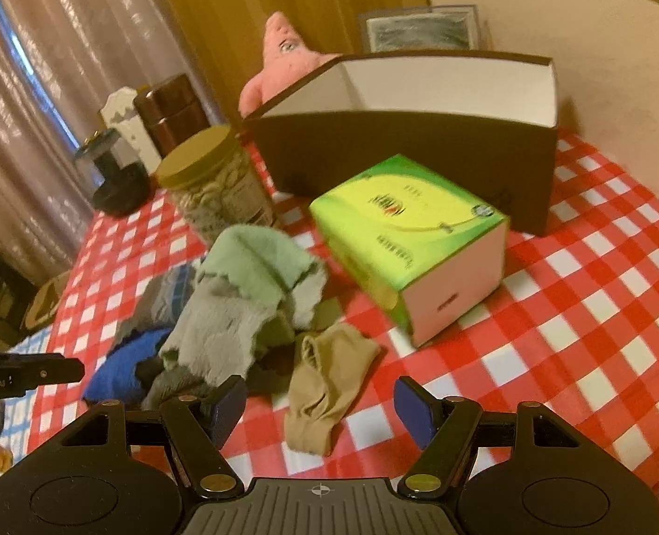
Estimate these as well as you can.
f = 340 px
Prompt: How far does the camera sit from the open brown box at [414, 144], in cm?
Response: Roughly 30 centimetres.

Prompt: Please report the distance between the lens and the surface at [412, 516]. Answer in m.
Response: Roughly 0.04 metres.

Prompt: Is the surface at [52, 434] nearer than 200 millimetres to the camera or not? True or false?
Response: False.

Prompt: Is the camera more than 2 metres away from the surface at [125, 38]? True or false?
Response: False.

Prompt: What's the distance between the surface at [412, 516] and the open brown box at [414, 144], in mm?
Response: Roughly 307 millimetres.

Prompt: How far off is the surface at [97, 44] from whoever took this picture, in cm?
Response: Roughly 101 centimetres.

